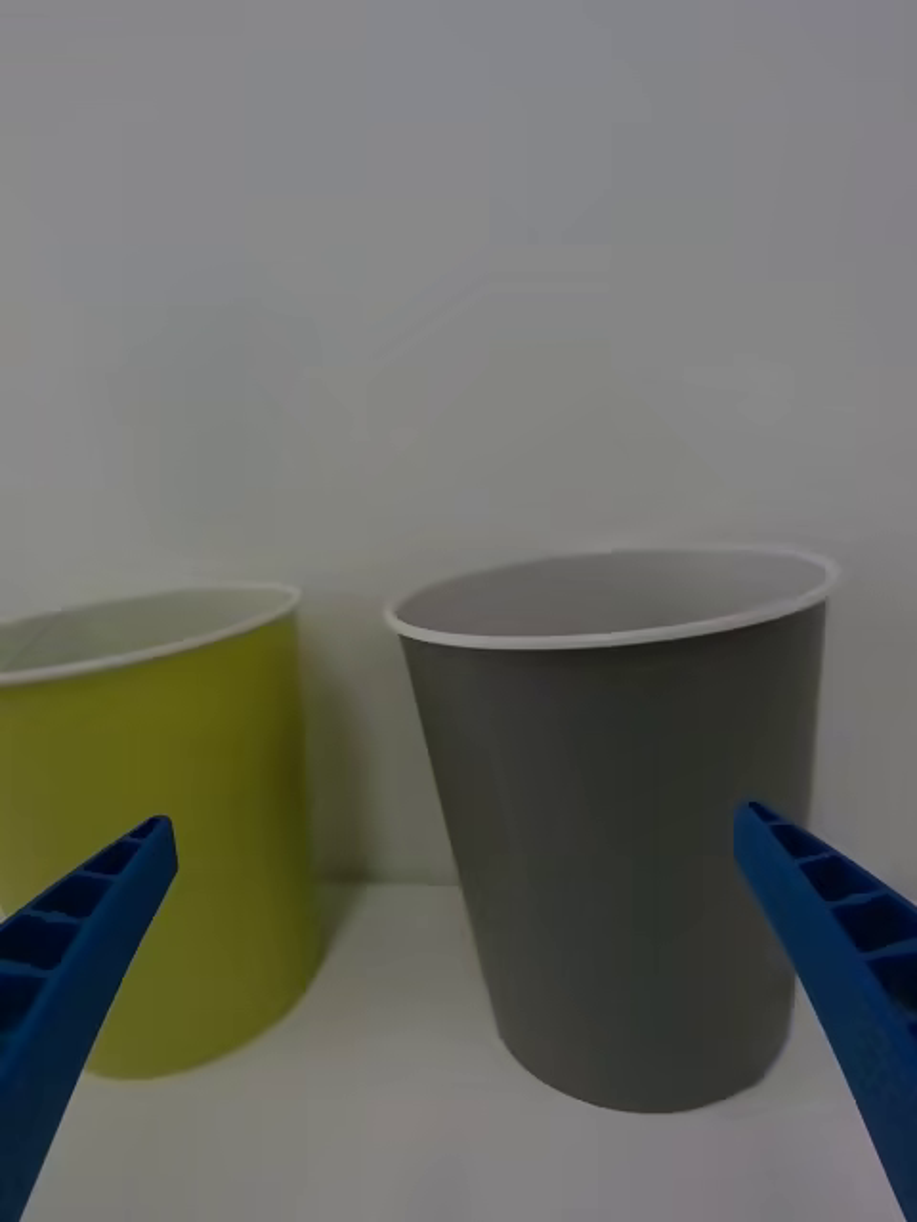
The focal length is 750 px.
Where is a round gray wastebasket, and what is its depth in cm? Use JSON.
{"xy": [631, 860], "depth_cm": 30.1}
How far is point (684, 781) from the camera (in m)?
0.290
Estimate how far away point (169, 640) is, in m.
0.494
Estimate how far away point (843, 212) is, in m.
0.373
